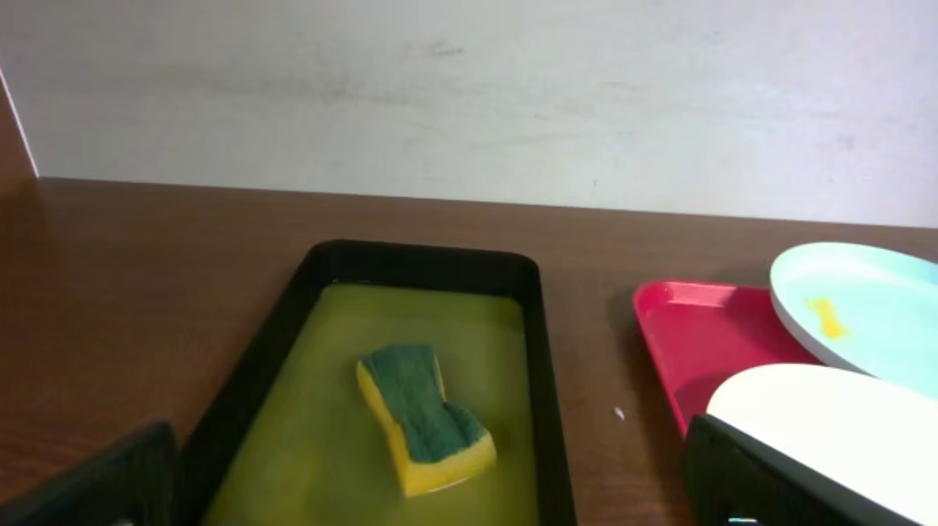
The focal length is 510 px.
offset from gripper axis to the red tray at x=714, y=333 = 0.225 m to the right, 0.157 m down
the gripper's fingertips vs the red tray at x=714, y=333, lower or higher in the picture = lower
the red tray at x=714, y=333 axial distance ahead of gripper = 0.274 m
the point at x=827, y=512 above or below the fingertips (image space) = below
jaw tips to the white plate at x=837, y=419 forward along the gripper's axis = 0.180 m
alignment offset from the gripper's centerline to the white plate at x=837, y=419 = 0.261 m to the right, 0.161 m down
